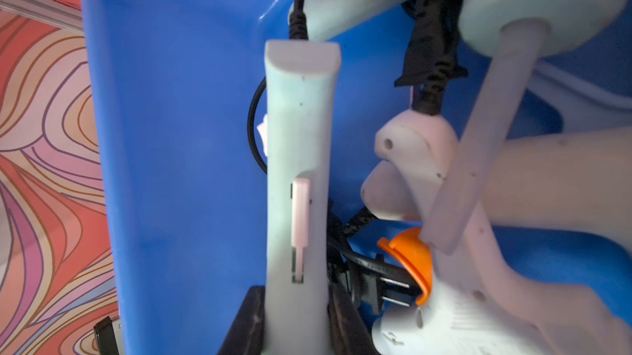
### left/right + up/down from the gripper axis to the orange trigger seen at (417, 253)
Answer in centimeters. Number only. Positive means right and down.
[+5.6, -0.1]

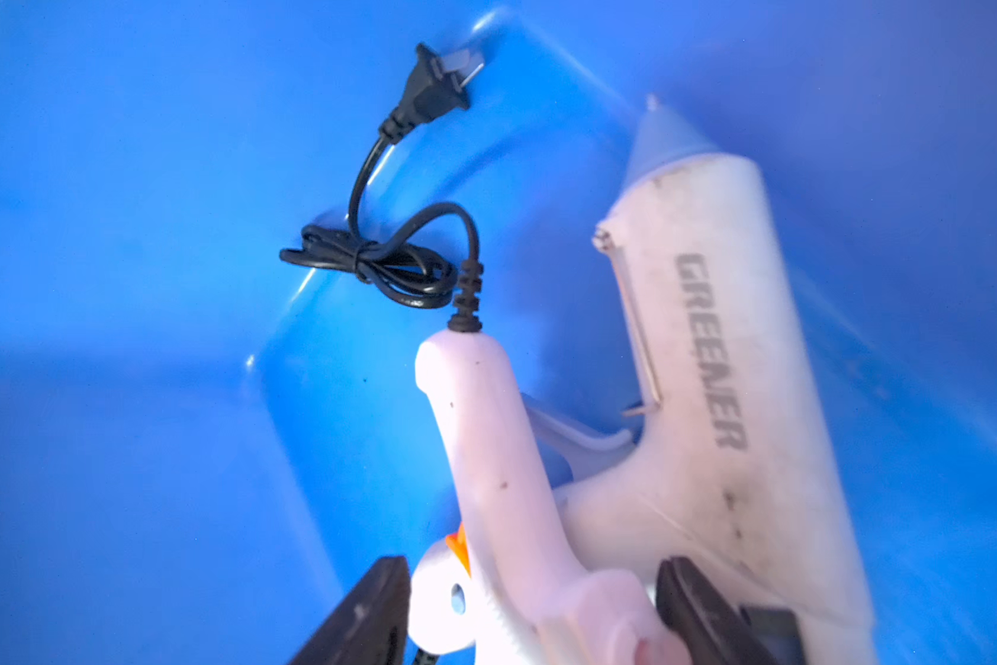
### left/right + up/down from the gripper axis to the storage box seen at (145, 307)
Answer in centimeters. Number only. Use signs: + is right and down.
[-19.8, -1.9]

